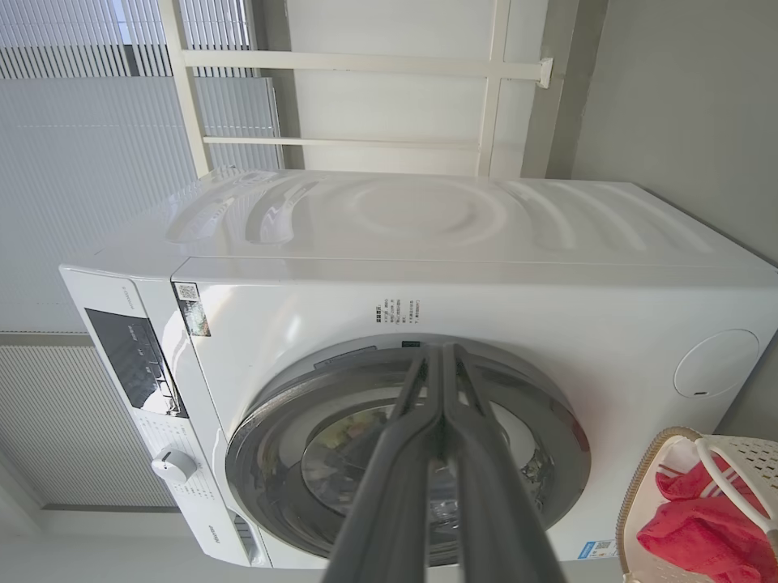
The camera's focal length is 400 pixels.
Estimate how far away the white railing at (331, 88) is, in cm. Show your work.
Physical size ≈ 77.2 cm
Edges: (176, 88), (499, 88)
Size in the image = 499 - 176 = 323 px
Distance from the camera = focal length × physical size / size in the image = 400 × 77.2 / 323 = 95.6 cm
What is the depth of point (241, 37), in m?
0.949
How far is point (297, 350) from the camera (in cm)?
42.3
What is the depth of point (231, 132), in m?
1.061
